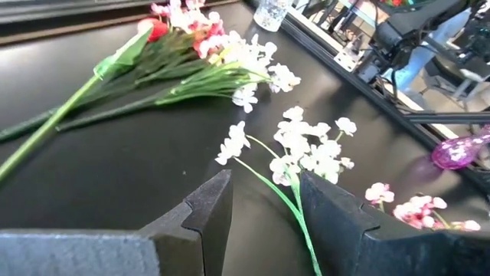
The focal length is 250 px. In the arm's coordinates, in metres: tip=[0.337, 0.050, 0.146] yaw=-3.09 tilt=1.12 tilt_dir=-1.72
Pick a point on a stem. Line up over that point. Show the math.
Stem: at (40, 134)
Spot straight below the gripper: (188, 270)
Error right in the picture: about -0.155 m
Error up in the picture: about 0.092 m
Picture right, in the arm's axes = (cos(yaw), sin(yaw)) = (cos(-3.09), sin(-3.09)) = (-0.999, -0.052)
Picture up, in the arm's axes = (-sin(yaw), cos(yaw)) = (0.052, -0.999)
Move = error right * picture right + error up * picture up = -0.155 * (-0.999, -0.052) + 0.092 * (0.052, -0.999) = (0.160, -0.084) m
Goal = tip + move = (0.337, 0.050) + (0.160, -0.084) = (0.497, -0.034) m
Length of the move = sqrt(0.160^2 + (-0.084)^2) = 0.181 m
Already lined up (within 0.02 m)? 0.181 >= 0.02, so no
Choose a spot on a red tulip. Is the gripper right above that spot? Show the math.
Red tulip: at (161, 27)
Spot straight below the gripper: (188, 270)
Error right in the picture: about -0.101 m
Error up in the picture: about 0.305 m
Picture right, in the arm's axes = (cos(yaw), sin(yaw)) = (cos(-3.09), sin(-3.09)) = (-0.999, -0.052)
Picture up, in the arm's axes = (-sin(yaw), cos(yaw)) = (0.052, -0.999)
Move = error right * picture right + error up * picture up = -0.101 * (-0.999, -0.052) + 0.305 * (0.052, -0.999) = (0.117, -0.299) m
Goal = tip + move = (0.337, 0.050) + (0.117, -0.299) = (0.454, -0.249) m
Length of the move = sqrt(0.117^2 + (-0.299)^2) = 0.321 m
Lined up (within 0.02 m)? 0.321 >= 0.02, so no
